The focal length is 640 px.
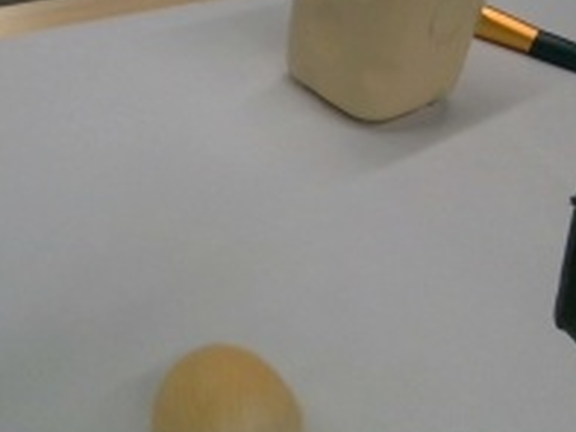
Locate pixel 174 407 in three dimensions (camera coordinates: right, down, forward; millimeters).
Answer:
(-31, 52, 173)

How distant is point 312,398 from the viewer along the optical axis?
22.3cm

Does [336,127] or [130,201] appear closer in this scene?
[130,201]

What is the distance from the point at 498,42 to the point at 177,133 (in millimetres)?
254

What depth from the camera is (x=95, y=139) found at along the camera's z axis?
314 millimetres

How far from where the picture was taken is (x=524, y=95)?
16.06 inches

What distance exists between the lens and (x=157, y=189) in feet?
0.955

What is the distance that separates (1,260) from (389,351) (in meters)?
0.154

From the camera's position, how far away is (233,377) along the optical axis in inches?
6.94

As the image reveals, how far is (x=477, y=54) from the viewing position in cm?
44.4

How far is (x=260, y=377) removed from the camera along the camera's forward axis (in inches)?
7.07

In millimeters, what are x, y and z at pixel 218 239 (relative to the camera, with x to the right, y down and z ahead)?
(-30, 10, 273)

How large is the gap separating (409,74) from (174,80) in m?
0.132

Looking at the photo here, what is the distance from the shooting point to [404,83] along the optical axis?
0.340m

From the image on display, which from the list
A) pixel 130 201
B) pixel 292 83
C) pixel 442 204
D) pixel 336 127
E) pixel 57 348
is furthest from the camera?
pixel 292 83

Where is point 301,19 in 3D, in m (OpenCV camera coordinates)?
(0.006, -0.108, 0.348)

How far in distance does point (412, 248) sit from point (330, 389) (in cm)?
8.5

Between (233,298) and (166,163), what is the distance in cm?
9.0

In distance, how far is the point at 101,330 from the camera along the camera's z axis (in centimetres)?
22.8

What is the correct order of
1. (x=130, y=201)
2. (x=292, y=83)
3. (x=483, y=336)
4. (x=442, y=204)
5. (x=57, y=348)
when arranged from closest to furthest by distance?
(x=57, y=348), (x=483, y=336), (x=130, y=201), (x=442, y=204), (x=292, y=83)

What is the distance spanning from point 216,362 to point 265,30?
11.88 inches

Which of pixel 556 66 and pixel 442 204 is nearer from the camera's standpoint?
pixel 442 204

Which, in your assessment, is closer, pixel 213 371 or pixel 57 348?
pixel 213 371
